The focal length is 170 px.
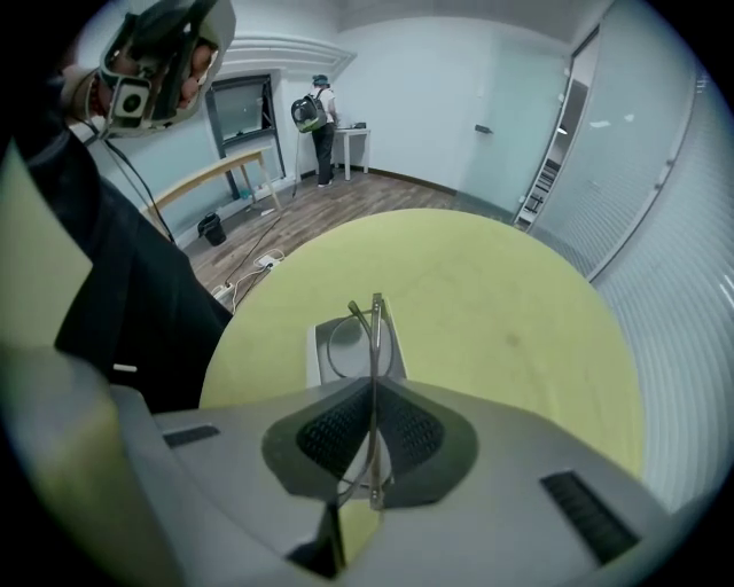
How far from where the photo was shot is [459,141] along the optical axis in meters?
1.706

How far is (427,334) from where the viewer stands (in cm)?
19.9

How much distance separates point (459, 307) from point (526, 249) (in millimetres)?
288

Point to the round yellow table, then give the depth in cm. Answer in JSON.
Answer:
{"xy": [493, 298], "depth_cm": 23.1}

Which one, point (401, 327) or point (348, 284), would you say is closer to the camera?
point (401, 327)

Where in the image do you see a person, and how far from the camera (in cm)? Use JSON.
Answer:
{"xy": [325, 146], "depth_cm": 190.8}

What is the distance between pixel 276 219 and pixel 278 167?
1388 millimetres

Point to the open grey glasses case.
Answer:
(322, 351)

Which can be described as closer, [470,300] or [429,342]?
[429,342]

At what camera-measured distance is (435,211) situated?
391mm

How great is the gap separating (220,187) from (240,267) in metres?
1.636

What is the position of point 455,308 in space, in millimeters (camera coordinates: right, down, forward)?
(117, 25, 221)

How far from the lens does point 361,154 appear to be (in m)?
2.573

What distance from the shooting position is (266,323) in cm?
20.5

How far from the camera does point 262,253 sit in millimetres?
1379

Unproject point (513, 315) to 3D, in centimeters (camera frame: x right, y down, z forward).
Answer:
(21.1, 3.7, 21.2)

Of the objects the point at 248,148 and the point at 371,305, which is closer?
the point at 371,305

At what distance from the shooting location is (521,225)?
189.2 cm

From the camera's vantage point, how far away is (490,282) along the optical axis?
25.1 centimetres

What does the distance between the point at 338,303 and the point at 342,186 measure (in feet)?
8.652
